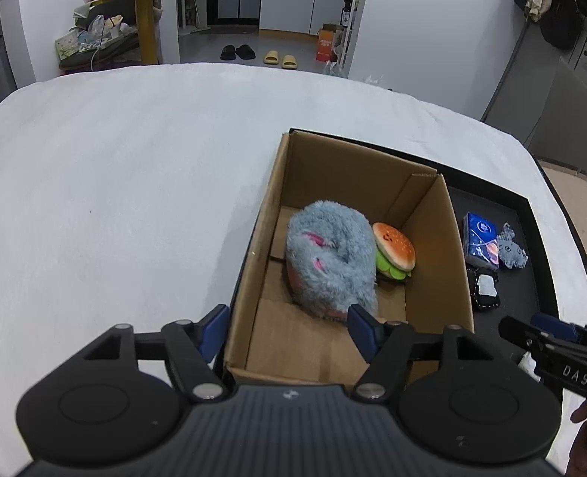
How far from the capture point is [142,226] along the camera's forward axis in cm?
27.0

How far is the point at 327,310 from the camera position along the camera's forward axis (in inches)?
7.87

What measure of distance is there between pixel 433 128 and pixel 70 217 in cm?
63.8

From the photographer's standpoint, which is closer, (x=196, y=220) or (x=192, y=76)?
(x=196, y=220)

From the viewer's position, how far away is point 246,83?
0.496m

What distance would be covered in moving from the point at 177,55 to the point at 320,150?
1.784m

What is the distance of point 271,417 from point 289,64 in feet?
6.261

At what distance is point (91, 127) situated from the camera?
37.7cm

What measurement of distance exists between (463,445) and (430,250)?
0.205 metres

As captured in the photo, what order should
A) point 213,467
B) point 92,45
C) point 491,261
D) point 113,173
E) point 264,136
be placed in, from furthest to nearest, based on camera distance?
point 92,45 > point 264,136 > point 113,173 > point 491,261 > point 213,467

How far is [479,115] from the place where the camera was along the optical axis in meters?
1.301

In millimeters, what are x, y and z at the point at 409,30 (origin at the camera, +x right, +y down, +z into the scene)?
(586, -1043, 1016)

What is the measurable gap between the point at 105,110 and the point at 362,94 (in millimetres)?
530

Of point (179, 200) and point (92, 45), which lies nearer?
point (179, 200)

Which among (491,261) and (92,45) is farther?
(92,45)

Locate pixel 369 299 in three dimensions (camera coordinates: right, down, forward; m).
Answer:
(0.056, 0.045, 0.195)

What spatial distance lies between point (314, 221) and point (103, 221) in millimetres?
242

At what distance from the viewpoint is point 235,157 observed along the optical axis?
35.1cm

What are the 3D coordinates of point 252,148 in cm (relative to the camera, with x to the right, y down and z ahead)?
(-5.5, -12.3, 36.7)

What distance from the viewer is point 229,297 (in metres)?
0.238

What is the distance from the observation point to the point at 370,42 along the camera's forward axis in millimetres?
1118

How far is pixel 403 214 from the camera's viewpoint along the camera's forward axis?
26.3cm

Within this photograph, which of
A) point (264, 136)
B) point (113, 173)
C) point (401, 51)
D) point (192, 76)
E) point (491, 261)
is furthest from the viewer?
point (401, 51)
